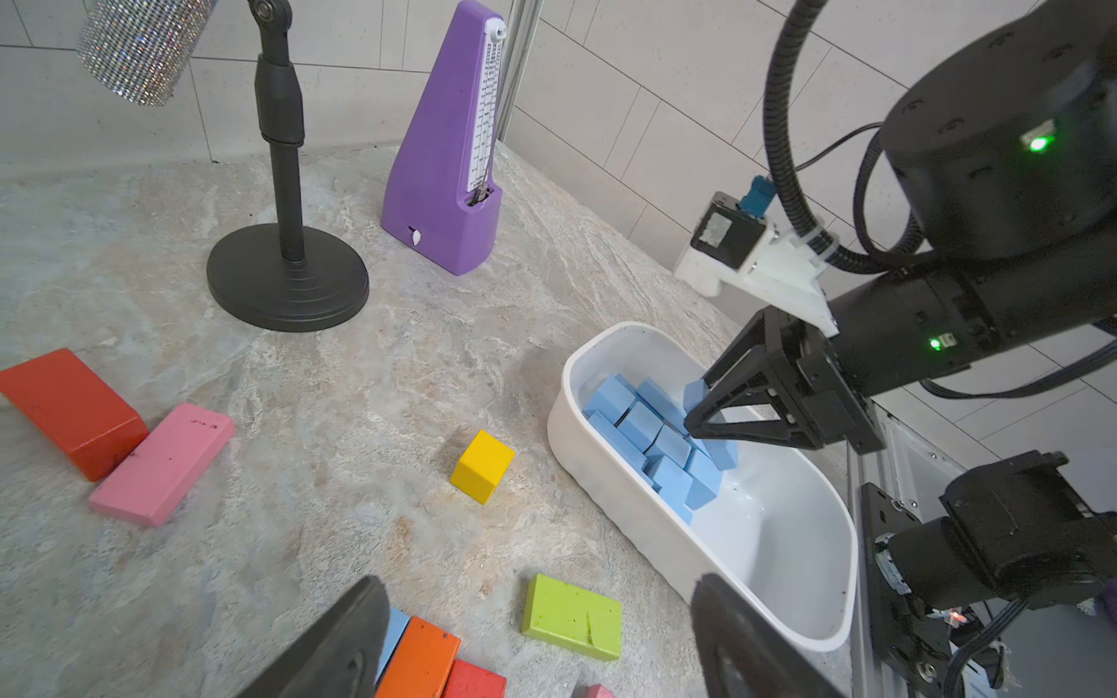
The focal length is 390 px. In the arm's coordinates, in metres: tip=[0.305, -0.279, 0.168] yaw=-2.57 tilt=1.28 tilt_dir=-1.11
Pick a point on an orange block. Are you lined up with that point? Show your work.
Orange block: pixel (416, 675)
Where the gripper would land if lowered straight down: (441, 684)
Offset right in the picture: about -0.013 m
Offset up in the picture: about 0.002 m
Picture right, in the arm's axes = (cos(yaw), sin(yaw)) = (cos(-2.57), sin(-2.57)) = (-0.841, -0.541)
Picture up, in the arm's axes = (-sin(yaw), cos(yaw)) = (0.541, -0.841)
Move = offset right * picture right + offset up * picture up = -0.013 * (-0.841, -0.541) + 0.002 * (0.541, -0.841) = (0.012, 0.005) m
Target = tip + move = (0.305, -0.279) + (0.012, 0.005) = (0.317, -0.274) m
Distance to move = sqrt(0.012^2 + 0.005^2) = 0.013 m
Lined up (within 0.02 m)? 0.013 < 0.02, so yes
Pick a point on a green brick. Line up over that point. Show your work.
Green brick: pixel (572, 616)
Where the gripper would land if lowered straight down: (441, 684)
Offset right in the picture: about 0.070 m
Offset up in the picture: about 0.033 m
Picture right, in the arm's axes = (cos(yaw), sin(yaw)) = (cos(-2.57), sin(-2.57)) = (-0.841, -0.541)
Picture up, in the arm's axes = (-sin(yaw), cos(yaw)) = (0.541, -0.841)
Move = offset right * picture right + offset up * picture up = 0.070 * (-0.841, -0.541) + 0.033 * (0.541, -0.841) = (-0.041, -0.066) m
Target = tip + move = (0.305, -0.279) + (-0.041, -0.066) = (0.264, -0.345) m
Distance to move = sqrt((-0.041)^2 + (-0.066)^2) = 0.078 m
Lined up before moving (within 0.02 m)? 0.078 >= 0.02, so no
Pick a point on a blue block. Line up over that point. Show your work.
Blue block: pixel (641, 425)
Where the gripper would land if lowered straight down: (441, 684)
Offset right in the picture: about 0.130 m
Offset up in the picture: about 0.164 m
Picture right, in the arm's axes = (cos(yaw), sin(yaw)) = (cos(-2.57), sin(-2.57)) = (-0.841, -0.541)
Picture up, in the arm's axes = (-sin(yaw), cos(yaw)) = (0.541, -0.841)
Move = offset right * picture right + offset up * picture up = 0.130 * (-0.841, -0.541) + 0.164 * (0.541, -0.841) = (-0.021, -0.208) m
Target = tip + move = (0.305, -0.279) + (-0.021, -0.208) = (0.284, -0.487) m
Distance to move = sqrt((-0.021)^2 + (-0.208)^2) = 0.209 m
Lined up before moving (within 0.02 m)? 0.209 >= 0.02, so no
